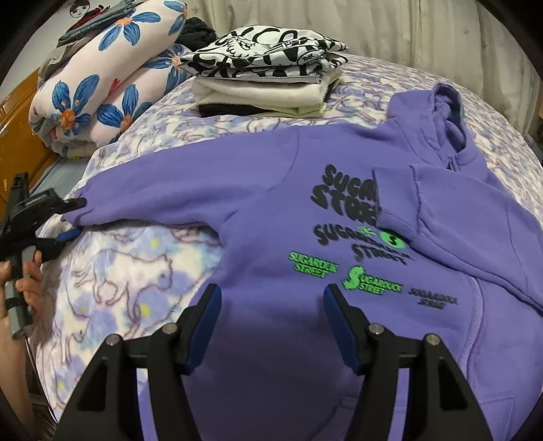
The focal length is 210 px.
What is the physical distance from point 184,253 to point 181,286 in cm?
3.4

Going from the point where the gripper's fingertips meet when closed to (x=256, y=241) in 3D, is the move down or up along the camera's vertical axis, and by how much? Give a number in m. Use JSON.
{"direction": "up", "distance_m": 0.030}

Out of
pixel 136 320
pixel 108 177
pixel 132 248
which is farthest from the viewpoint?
pixel 108 177

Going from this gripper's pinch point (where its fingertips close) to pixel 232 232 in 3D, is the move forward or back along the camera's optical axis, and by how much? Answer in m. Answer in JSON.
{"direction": "forward", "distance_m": 0.028}

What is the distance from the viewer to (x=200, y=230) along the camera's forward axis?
20.6cm

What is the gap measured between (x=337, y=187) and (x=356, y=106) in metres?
0.27

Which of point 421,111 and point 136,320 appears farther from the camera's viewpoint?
point 421,111

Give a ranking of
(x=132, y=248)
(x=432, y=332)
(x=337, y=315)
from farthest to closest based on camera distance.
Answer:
(x=132, y=248) > (x=432, y=332) > (x=337, y=315)

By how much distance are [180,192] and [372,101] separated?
41.3 centimetres

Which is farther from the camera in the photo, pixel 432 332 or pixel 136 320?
pixel 136 320

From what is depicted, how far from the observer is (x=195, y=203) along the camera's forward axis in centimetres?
19.1

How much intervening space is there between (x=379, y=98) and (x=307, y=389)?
516 millimetres

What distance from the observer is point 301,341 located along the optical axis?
0.13m

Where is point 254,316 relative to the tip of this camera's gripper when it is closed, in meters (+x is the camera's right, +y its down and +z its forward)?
(-0.014, 0.024, 0.014)

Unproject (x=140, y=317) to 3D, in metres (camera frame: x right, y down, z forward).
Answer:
(-0.124, 0.080, 0.156)

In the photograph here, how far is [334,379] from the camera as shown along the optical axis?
10.9 centimetres

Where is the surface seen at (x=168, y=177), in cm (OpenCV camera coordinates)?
(-13.2, -7.1, 23.7)

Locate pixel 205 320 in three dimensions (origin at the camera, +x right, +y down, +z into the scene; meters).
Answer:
(-0.031, 0.041, 0.088)

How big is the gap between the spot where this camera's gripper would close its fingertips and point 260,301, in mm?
25

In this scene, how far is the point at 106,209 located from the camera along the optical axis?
22.2cm

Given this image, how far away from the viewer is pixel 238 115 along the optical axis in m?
0.37

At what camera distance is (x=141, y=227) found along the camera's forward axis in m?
0.21

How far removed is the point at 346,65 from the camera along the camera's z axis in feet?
1.68

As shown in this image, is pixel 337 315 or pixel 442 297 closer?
pixel 337 315

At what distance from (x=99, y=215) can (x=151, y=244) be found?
0.12 m

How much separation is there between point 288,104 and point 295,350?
1.181 feet

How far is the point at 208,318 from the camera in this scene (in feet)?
0.30
